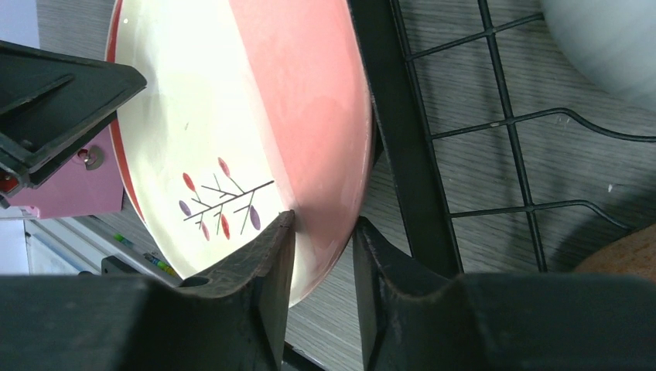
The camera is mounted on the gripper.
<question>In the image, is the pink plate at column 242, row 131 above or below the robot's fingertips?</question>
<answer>Above</answer>
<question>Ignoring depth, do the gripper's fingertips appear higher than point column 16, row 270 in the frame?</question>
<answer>Yep</answer>
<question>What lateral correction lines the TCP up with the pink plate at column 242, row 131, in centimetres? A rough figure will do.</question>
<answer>4 cm to the left</answer>
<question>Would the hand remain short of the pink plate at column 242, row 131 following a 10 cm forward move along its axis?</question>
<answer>Nope</answer>
